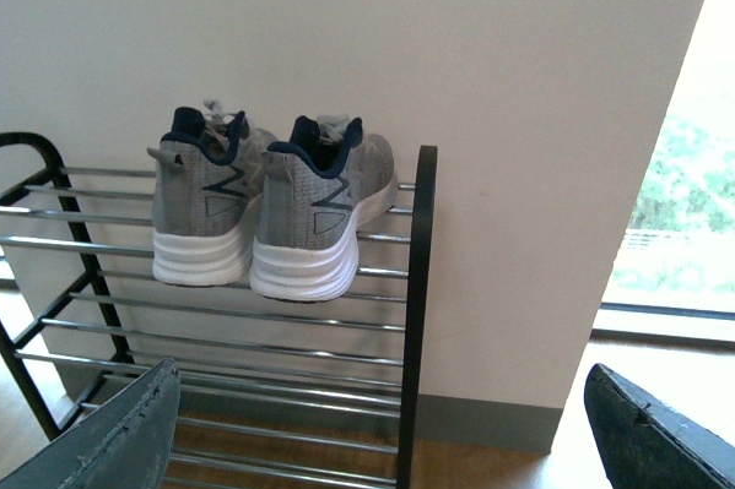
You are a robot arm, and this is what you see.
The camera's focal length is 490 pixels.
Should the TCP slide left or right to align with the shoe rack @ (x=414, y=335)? To reach the shoe rack @ (x=414, y=335), the hand has to go right.
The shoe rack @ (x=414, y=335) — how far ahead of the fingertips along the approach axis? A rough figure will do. In the pointing direction, the distance still to close between the jaws and the shoe rack @ (x=414, y=335) is 11 inches.
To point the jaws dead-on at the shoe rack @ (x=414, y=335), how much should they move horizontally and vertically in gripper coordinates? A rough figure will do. Aligning the claw with the shoe rack @ (x=414, y=335) in gripper coordinates takes 2 inches right and 8 inches down.
